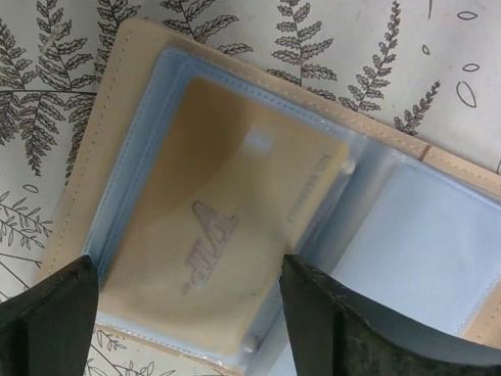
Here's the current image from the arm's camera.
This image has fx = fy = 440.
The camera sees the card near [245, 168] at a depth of 0.139 m.
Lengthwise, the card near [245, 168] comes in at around 0.084 m.
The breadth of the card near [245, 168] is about 0.051 m.
